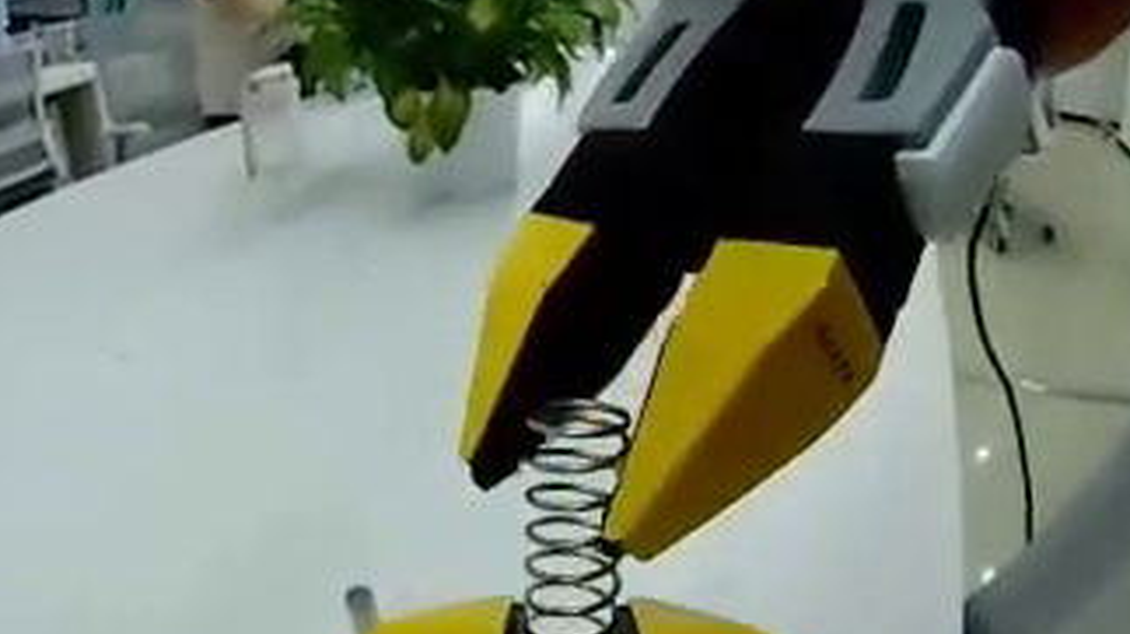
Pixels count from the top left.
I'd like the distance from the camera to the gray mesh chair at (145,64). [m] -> 2.172 m
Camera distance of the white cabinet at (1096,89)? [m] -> 4.326 m
